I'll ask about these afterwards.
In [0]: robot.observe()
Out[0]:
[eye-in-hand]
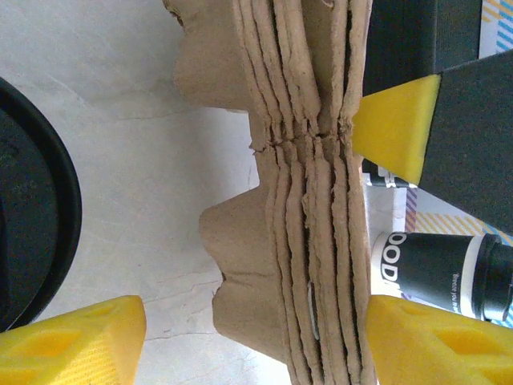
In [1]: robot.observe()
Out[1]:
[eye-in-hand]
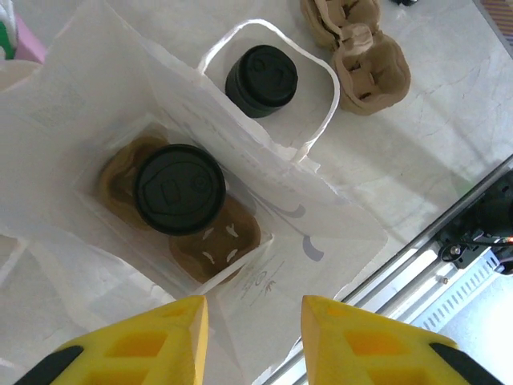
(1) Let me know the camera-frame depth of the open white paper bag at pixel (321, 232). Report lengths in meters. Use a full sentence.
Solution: From the viewpoint of this photo, the open white paper bag at pixel (321, 232) is 0.262 metres away.
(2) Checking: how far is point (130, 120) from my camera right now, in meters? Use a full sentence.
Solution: The distance from the camera to point (130, 120) comes out to 0.311 metres.
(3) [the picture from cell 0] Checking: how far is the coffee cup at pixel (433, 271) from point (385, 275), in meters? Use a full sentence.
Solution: A string stretched from the coffee cup at pixel (433, 271) to point (385, 275) would measure 0.053 metres.
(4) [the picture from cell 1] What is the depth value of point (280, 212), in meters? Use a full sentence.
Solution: The distance from the camera to point (280, 212) is 0.326 metres.
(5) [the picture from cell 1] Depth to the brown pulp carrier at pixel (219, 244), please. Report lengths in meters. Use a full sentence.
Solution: The camera is separated from the brown pulp carrier at pixel (219, 244) by 0.435 metres.
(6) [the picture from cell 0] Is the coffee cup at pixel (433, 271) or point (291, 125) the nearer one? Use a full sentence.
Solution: Of the two, the coffee cup at pixel (433, 271) and point (291, 125), the one nearest the camera is point (291, 125).
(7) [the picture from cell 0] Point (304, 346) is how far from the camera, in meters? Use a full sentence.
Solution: Judging by eye, point (304, 346) is 0.109 metres from the camera.
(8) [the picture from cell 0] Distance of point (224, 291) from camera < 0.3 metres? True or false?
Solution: true
